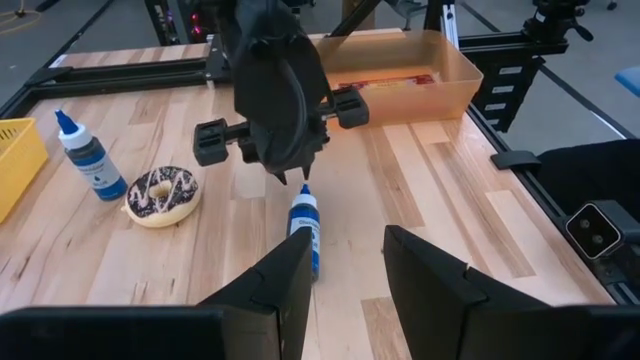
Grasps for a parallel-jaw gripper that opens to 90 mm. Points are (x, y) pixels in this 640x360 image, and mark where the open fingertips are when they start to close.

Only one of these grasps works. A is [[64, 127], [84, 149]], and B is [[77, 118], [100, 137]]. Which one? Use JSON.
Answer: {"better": "A", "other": "slips"}

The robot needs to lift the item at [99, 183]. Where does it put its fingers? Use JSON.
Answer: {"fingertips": [[44, 151], [105, 123]]}

